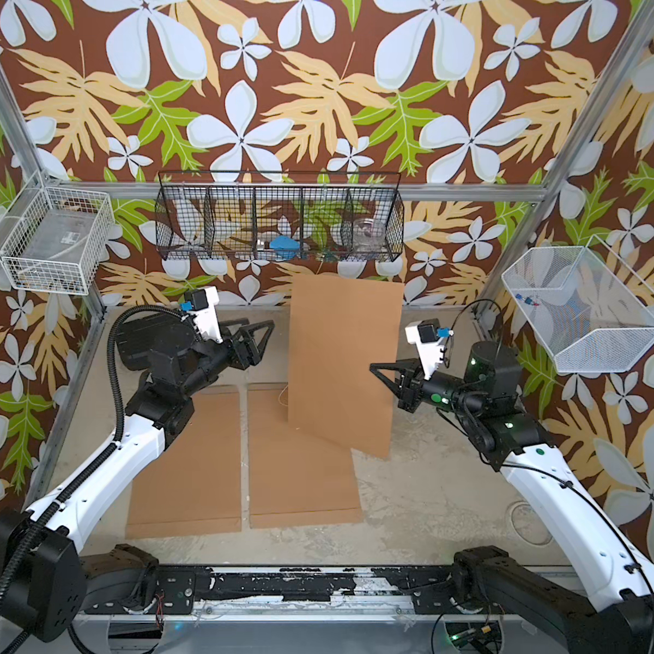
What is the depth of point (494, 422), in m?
0.56
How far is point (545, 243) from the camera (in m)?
0.99
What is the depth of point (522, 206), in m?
1.00
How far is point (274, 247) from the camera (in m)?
0.96
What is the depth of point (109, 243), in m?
1.09
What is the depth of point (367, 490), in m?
0.89
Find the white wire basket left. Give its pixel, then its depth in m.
(69, 225), 0.923 m
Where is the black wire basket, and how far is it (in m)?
(290, 216), 1.011 m
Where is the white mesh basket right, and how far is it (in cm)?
(580, 300), 86.6 cm
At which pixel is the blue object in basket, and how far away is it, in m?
(285, 248), 0.954 m
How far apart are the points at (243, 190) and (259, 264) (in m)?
0.26
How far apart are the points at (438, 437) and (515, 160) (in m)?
0.67
